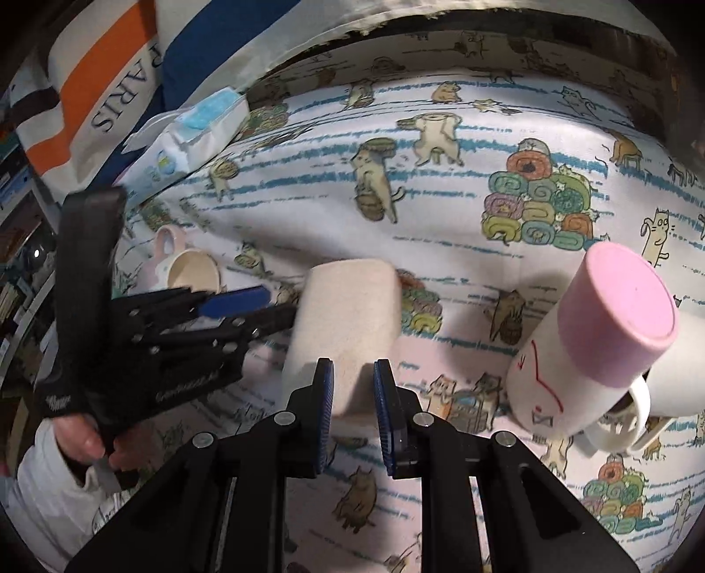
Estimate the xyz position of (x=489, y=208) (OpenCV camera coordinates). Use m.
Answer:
(0.076, -0.050, 0.132)

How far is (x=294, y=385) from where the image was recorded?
5.44 inches

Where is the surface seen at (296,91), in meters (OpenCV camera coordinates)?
(-0.065, -0.238, 0.242)

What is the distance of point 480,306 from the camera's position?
0.189 meters

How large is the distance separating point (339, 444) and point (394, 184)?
0.171m

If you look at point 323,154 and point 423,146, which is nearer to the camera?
point 423,146

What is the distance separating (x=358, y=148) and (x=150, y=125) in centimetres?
24.2

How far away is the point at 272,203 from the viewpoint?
0.192m

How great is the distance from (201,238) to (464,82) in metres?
0.303

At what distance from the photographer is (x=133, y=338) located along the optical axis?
10.9 cm

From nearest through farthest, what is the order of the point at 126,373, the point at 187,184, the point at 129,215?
the point at 126,373, the point at 187,184, the point at 129,215

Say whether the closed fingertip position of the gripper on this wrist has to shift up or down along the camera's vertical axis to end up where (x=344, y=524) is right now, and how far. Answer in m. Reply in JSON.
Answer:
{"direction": "down", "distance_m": 0.106}

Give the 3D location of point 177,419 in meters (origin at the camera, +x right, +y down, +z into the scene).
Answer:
(-0.170, 0.118, 0.202)

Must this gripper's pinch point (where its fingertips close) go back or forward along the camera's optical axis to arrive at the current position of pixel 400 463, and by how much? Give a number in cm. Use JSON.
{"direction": "back", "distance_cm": 6.3}

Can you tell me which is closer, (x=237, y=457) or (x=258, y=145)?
(x=237, y=457)

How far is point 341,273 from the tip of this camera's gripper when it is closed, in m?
0.070

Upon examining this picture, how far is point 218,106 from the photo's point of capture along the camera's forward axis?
20.0 cm

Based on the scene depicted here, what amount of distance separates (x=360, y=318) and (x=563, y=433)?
5.87 inches

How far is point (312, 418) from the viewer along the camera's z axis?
3.24 inches

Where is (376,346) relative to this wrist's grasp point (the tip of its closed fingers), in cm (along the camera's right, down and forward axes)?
(1.2, -1.0, 1.3)

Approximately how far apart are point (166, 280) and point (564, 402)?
1.124ft

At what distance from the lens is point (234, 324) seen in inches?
5.65

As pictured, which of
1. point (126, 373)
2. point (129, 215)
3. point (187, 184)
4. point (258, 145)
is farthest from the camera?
point (129, 215)

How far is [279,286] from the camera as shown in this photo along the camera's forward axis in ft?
0.905

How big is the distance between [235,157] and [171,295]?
0.117 metres

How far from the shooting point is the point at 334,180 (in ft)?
0.524

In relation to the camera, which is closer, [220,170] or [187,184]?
[220,170]
